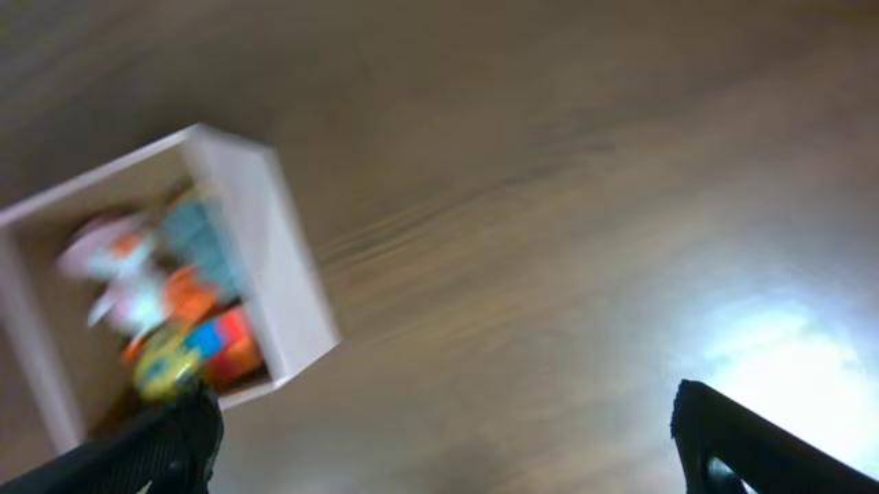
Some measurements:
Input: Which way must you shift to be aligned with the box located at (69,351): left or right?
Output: left
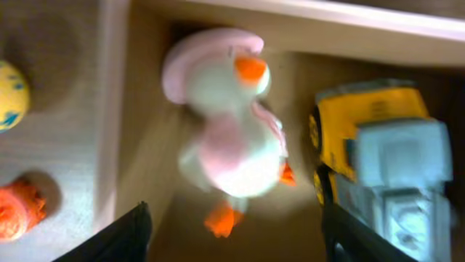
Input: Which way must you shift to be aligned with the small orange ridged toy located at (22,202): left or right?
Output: left
